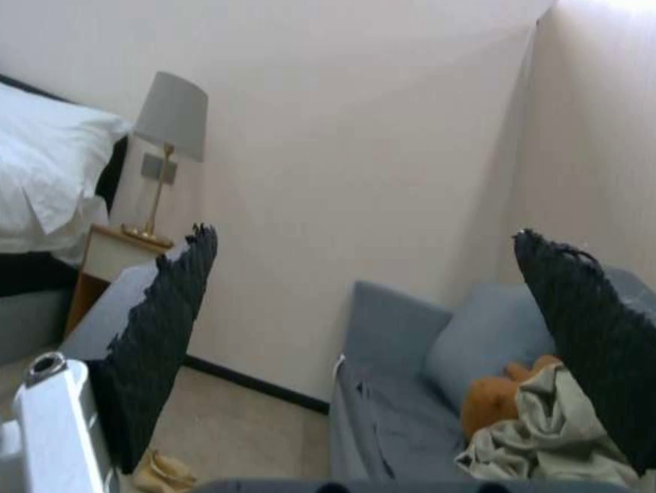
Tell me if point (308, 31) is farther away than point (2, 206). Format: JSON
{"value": true}
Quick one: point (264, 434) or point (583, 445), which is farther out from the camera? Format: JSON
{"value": "point (264, 434)"}
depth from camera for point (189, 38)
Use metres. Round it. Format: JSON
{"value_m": 2.0}
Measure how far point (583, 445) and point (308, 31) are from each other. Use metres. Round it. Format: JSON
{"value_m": 1.9}
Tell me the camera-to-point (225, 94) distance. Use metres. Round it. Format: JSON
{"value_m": 2.0}
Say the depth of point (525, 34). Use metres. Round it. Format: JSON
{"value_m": 2.1}
